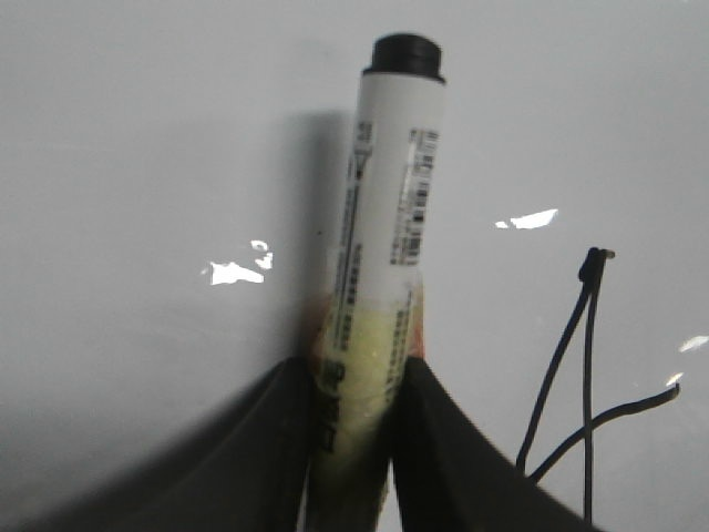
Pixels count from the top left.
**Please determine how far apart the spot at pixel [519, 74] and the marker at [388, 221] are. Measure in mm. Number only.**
69

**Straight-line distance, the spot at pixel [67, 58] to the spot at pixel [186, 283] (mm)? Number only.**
49

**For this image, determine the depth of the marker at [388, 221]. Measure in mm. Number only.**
95

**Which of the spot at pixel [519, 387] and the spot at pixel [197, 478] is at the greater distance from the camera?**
spot at pixel [519, 387]

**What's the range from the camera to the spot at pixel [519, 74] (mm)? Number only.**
139

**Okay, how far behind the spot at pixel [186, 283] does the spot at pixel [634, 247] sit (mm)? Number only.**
43

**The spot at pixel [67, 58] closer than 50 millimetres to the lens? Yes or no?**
no

